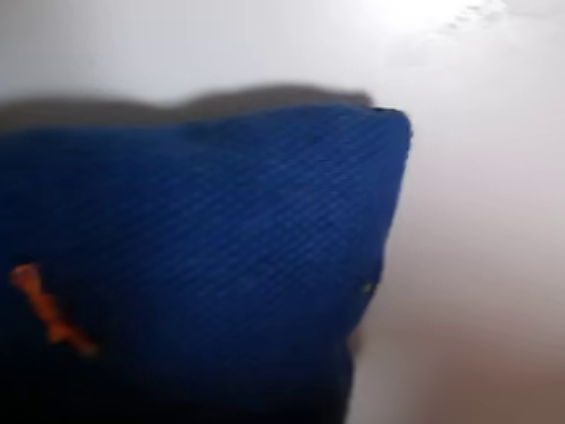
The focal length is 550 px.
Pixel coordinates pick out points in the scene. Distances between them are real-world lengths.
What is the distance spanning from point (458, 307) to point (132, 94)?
0.250 feet

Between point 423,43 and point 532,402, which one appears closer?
point 423,43

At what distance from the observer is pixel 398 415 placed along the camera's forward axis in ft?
0.42

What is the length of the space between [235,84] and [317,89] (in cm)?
1.3

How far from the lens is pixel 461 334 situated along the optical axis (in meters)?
0.12

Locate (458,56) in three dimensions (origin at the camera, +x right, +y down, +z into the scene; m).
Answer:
(0.028, -0.025, 0.085)

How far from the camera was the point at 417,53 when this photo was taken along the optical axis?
8.4 cm

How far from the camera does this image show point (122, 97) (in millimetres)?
83

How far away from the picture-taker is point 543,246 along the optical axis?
0.11 metres

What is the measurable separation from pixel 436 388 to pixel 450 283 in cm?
2.9

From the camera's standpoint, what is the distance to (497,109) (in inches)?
3.59

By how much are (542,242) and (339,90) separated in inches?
2.20

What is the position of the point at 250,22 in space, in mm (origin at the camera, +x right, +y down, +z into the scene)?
(-5, -27, 79)

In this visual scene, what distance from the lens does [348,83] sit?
0.09m

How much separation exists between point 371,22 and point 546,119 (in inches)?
1.52

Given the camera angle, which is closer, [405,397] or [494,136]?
[494,136]

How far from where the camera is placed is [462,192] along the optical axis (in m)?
0.10

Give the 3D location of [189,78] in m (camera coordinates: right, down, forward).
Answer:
(-0.014, -0.020, 0.082)

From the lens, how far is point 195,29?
79mm

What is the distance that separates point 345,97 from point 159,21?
29 millimetres

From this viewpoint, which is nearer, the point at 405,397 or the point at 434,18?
the point at 434,18
